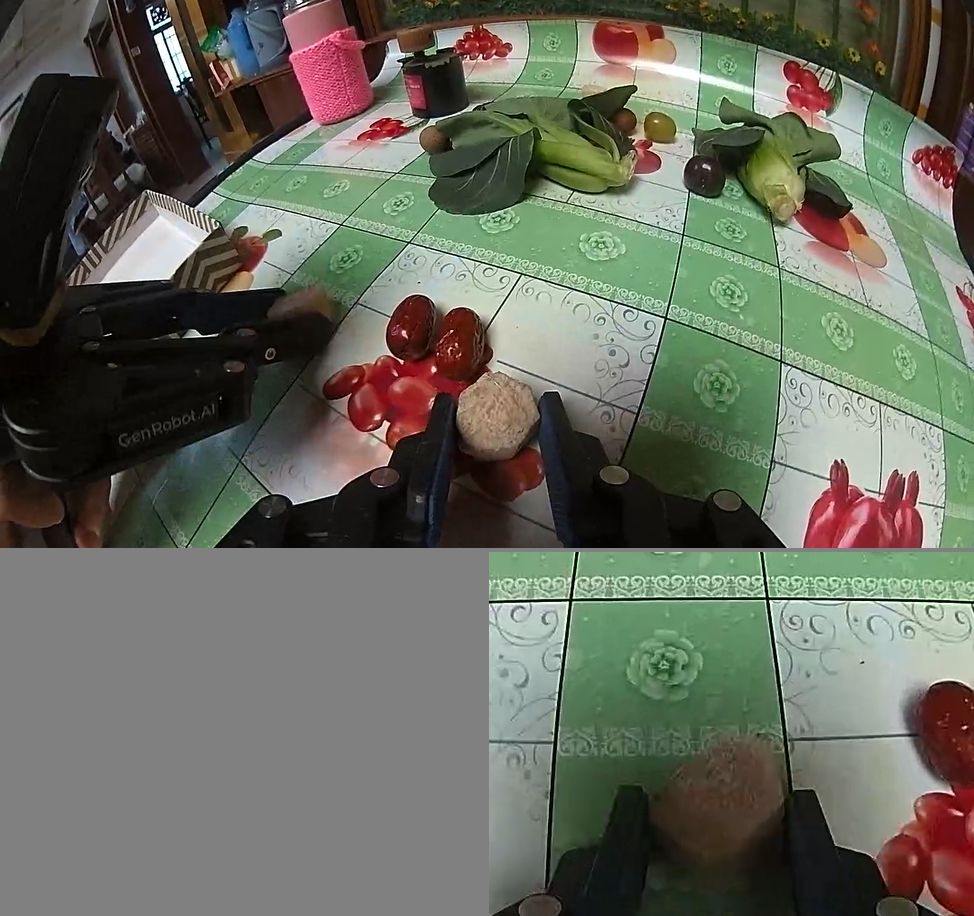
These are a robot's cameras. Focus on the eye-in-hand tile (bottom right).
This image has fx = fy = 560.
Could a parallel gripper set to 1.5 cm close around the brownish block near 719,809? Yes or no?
No.
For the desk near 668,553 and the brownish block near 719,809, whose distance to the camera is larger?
The desk.
